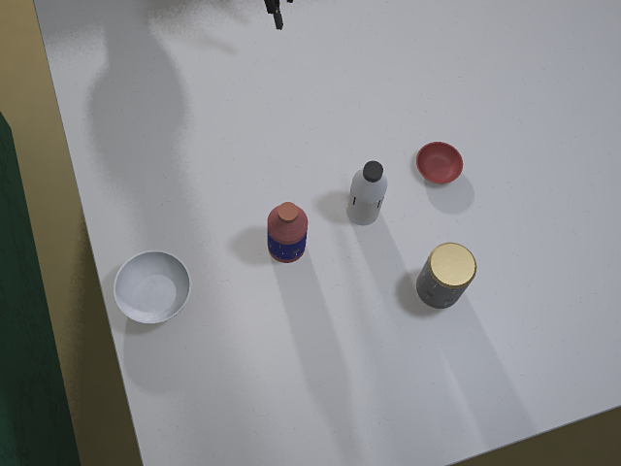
how far the bottle @ 367,194 from the spot at pixel 177,268
Measure in m. Leave out the unit. 0.32
What's the depth of the bottle @ 367,194 in this frame? Measure in m. Leave out the unit. 1.18
What's the depth to the bowl @ 152,286? Measure in m. Leave out the unit. 1.22
dist the bowl @ 152,286 to the spot at pixel 174,257? Measure in m. Leave out the unit. 0.06
Okay, the spot at pixel 290,154 versus the spot at pixel 57,219: which one's closer to the camera? spot at pixel 290,154
If you measured straight from the spot at pixel 57,219 to the spot at pixel 290,154 with a ruler, what would you get? Measure in m. Leave out the unit. 1.14
